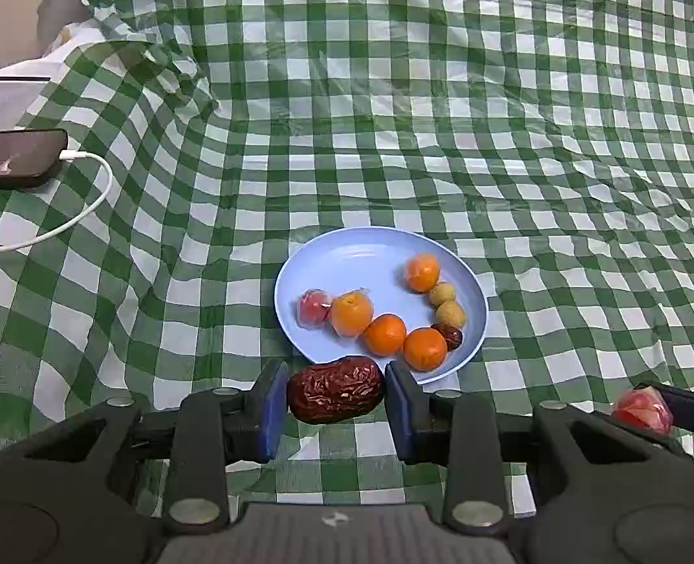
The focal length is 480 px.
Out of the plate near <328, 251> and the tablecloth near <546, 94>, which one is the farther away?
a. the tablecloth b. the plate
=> a.
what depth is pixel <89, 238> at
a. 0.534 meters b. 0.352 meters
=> b.
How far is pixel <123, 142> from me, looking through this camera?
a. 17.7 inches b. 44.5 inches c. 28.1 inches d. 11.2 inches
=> a.
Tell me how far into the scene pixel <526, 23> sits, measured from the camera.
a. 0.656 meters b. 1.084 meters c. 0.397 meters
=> a.
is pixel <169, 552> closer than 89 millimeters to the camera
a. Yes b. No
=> a.
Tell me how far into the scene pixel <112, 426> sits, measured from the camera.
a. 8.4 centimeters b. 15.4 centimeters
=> a.
